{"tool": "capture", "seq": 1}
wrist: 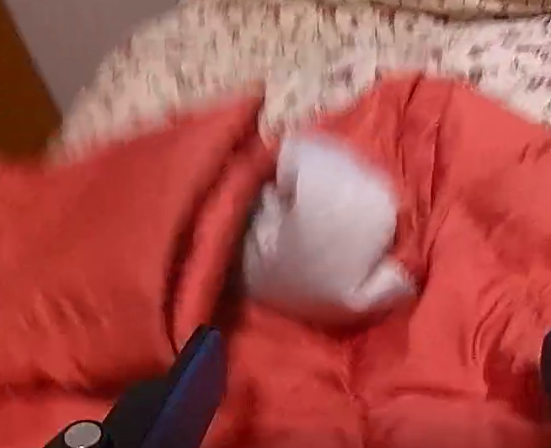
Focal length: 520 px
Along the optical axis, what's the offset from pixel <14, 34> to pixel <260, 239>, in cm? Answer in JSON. {"result_cm": -135.0}
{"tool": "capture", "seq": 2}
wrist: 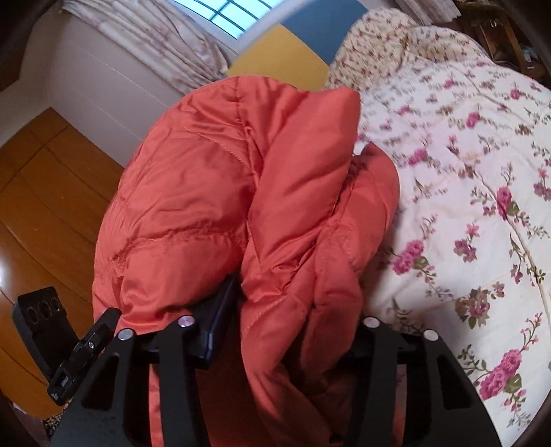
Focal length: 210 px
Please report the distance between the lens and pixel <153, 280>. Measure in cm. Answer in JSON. {"result_cm": 8.6}
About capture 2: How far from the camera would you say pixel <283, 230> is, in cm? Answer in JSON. {"result_cm": 9.6}
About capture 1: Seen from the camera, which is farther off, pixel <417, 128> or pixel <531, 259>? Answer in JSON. {"result": "pixel <417, 128>"}
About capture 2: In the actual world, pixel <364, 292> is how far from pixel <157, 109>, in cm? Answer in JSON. {"result_cm": 167.5}
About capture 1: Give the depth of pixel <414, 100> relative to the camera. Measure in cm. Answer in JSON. {"result_cm": 22.7}
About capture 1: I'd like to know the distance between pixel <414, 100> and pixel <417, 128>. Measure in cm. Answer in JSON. {"result_cm": 1.5}
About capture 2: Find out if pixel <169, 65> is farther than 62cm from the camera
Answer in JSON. {"result": true}
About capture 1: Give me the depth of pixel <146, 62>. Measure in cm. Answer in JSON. {"result_cm": 69.2}
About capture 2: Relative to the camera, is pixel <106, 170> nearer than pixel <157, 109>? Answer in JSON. {"result": false}
